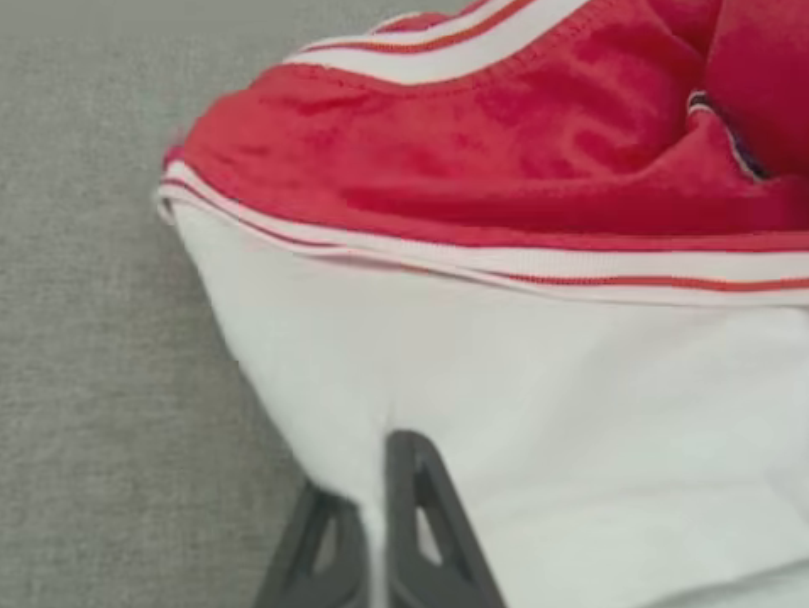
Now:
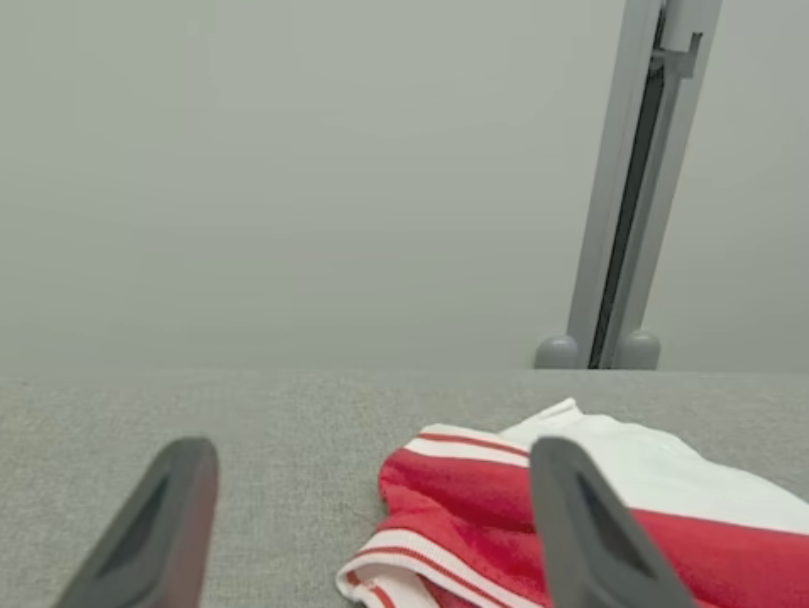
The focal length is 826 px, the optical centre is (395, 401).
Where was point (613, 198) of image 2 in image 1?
out of view
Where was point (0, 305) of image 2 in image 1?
out of view
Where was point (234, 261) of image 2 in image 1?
out of view
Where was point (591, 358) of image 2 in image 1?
out of view
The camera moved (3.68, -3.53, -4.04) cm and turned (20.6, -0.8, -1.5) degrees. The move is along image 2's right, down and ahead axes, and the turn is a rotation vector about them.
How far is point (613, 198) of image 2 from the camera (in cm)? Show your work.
Same point in image 1: out of view, so can't triangulate
Depth: about 71.5 cm
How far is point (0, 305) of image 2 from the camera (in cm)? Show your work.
Same point in image 1: out of view, so can't triangulate
Depth: about 69.6 cm
